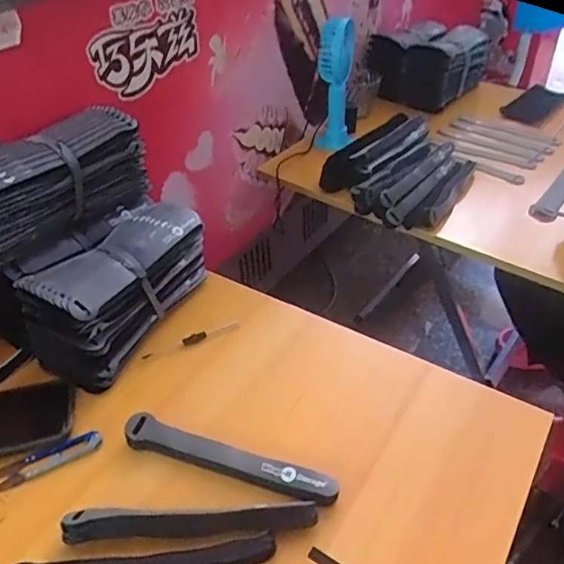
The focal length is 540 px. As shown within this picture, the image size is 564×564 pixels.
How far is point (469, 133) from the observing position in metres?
1.02

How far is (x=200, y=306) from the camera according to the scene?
634 millimetres

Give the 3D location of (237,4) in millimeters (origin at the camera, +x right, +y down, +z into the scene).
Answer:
(-69, -426, 820)

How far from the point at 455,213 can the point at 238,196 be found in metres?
0.42

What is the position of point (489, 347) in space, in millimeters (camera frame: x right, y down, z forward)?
(507, 161, 1305)

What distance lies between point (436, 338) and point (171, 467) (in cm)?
98.6

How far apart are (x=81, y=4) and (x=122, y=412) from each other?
0.46 meters

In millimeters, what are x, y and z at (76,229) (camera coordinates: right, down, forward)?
(-234, -60, 609)

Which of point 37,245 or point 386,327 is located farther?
point 386,327

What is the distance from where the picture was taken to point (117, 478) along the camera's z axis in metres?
0.48

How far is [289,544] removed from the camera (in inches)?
16.50

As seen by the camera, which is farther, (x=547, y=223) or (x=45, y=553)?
(x=547, y=223)

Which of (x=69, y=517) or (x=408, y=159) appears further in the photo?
(x=408, y=159)

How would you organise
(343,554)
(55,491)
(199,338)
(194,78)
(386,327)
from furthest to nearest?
(386,327), (194,78), (199,338), (55,491), (343,554)

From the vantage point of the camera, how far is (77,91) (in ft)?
2.19

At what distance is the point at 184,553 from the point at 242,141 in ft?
2.30

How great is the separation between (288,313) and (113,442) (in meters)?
0.24

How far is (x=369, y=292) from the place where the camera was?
1778mm

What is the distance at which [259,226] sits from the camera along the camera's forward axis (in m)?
1.16

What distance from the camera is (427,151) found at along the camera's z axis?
0.92 metres

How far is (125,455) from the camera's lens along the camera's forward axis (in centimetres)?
49.2

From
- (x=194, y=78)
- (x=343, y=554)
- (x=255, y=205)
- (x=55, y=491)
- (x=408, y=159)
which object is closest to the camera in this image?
(x=343, y=554)

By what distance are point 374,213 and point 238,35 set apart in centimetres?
34.7
